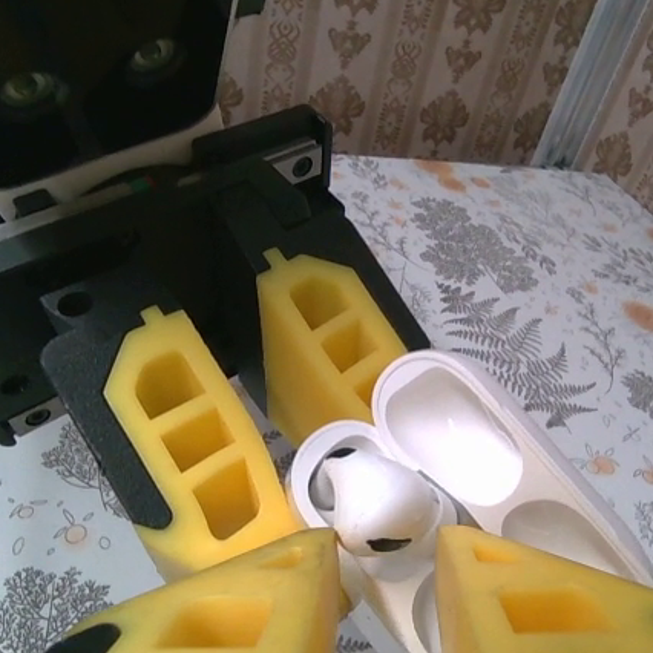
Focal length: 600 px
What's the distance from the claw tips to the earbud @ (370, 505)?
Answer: 0.9 cm
